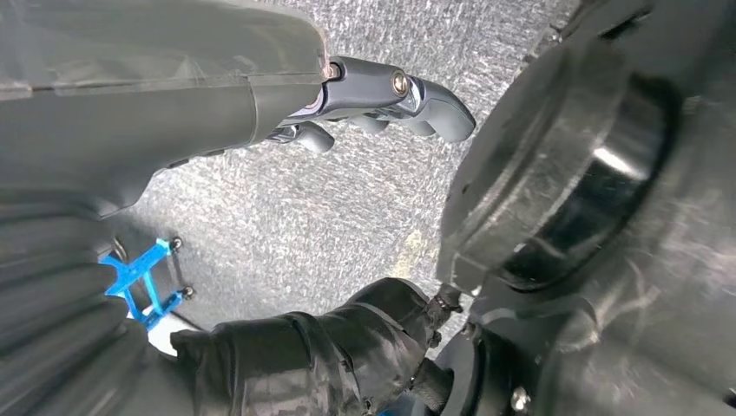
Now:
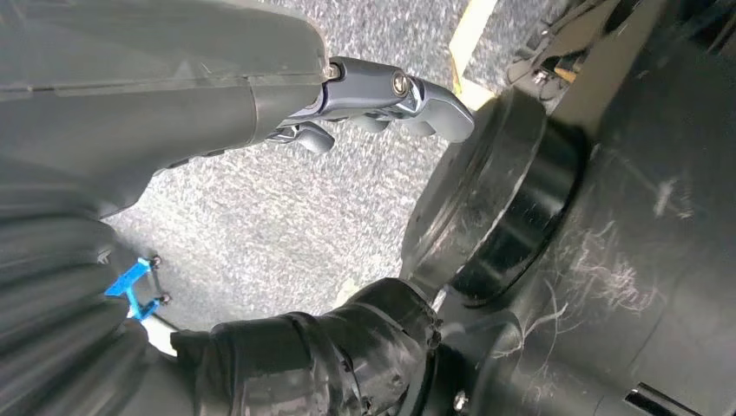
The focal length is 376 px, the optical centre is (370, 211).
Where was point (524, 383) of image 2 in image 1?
[599, 381]
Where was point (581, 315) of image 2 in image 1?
[675, 303]
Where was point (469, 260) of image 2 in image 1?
[531, 237]
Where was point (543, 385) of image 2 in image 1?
[622, 383]
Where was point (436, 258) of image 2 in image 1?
[490, 235]
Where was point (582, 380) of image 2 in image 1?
[673, 380]
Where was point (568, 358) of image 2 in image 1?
[654, 353]
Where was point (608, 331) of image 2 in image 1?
[708, 322]
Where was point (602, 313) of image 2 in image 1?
[703, 301]
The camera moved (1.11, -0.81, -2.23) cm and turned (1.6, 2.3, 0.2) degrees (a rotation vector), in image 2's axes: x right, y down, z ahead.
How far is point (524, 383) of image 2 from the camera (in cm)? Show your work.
In image 1: (599, 381)
Lens distortion: small
With the camera's turn undone = (599, 381) rotated by (-1.6, -2.3, -0.2) degrees = (582, 389)
Disparity in x = 582 - 524 = 58 px
Pixels from centre = 582 - 370 = 212 px
Depth = (focal length * move right - pixels from centre * move ahead) / disparity = (376 * 1.11 - 212 * (-2.23)) / 58 = (417.36 - (-472.76)) / 58 = 890.12 / 58 = 15.3 cm
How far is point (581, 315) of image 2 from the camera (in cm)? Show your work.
In image 1: (675, 303)
Lens distortion: small
With the camera's turn undone = (675, 303) rotated by (-1.6, -2.3, -0.2) degrees = (653, 310)
Disparity in x = 653 - 581 = 72 px
Pixels from centre = 653 - 370 = 283 px
Depth = (focal length * move right - pixels from centre * move ahead) / disparity = (376 * 1.11 - 283 * (-2.23)) / 72 = (417.36 - (-631.09)) / 72 = 1048.45 / 72 = 14.6 cm
